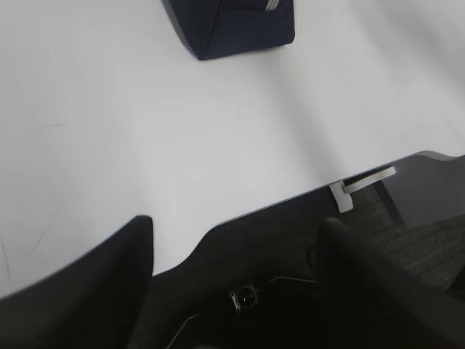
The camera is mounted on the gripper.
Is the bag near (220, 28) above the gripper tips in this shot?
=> yes
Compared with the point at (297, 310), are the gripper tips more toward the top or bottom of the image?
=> top
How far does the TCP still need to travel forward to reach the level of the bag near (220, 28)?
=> 32.4 cm
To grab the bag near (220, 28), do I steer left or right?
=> left
